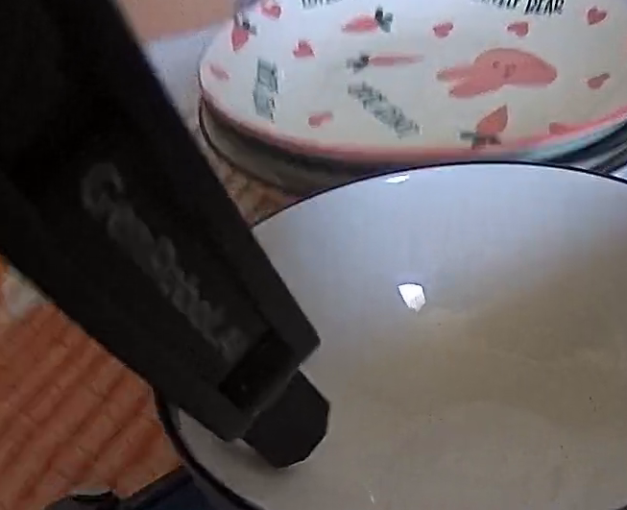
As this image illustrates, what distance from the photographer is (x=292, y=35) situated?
334mm

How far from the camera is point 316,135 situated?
0.922ft

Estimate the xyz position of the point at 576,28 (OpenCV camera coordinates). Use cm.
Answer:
(12.0, -10.9, 31.5)

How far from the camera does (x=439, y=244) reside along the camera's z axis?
16.4cm

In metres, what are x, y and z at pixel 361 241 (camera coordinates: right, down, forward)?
(0.011, -0.003, 0.165)

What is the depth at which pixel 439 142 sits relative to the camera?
0.269 m

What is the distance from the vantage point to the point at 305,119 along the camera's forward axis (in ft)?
0.957

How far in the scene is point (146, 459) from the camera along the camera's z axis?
220mm

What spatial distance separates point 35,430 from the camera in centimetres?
23.9

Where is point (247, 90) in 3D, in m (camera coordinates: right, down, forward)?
(-0.029, -0.069, 0.301)

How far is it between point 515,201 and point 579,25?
198 millimetres

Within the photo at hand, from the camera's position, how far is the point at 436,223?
165 mm

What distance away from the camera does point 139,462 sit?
8.64 inches

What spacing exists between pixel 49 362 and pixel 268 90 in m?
0.143
